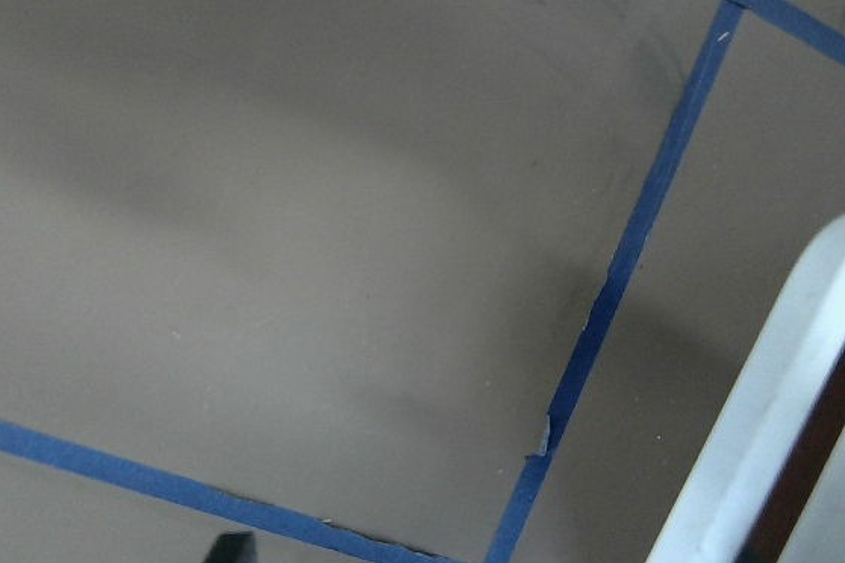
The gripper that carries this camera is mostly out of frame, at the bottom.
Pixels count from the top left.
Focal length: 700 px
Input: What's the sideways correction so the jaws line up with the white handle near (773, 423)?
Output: Estimate: 58 mm right.
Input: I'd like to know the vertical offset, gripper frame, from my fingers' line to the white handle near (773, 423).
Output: You need 35 mm up.
